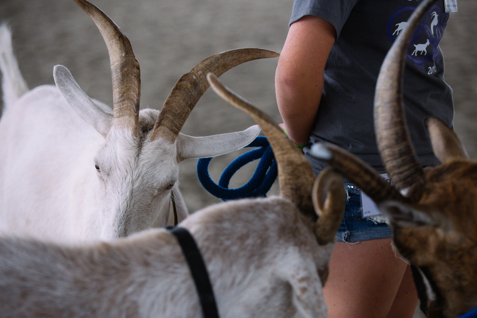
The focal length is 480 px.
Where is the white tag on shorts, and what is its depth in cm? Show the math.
Position in the image: (370, 203)
Edges: (363, 218), (384, 173)
Span in the image = sqrt((384 - 363)^2 + (218 - 173)^2) = 50 px
True span ≈ 10.7 cm
Depth = focal length * true span / span in the image = 480 * 10.7 / 50 = 102.7 cm
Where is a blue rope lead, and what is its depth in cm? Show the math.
Position in the image: (254, 182)
Edges: (203, 186), (276, 161)
Span in the image = sqrt((276 - 203)^2 + (186 - 161)^2) = 77 px
True span ≈ 19.6 cm
Depth = focal length * true span / span in the image = 480 * 19.6 / 77 = 122.2 cm
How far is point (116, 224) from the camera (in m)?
1.063
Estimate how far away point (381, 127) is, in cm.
78.4
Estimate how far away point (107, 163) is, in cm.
112.3
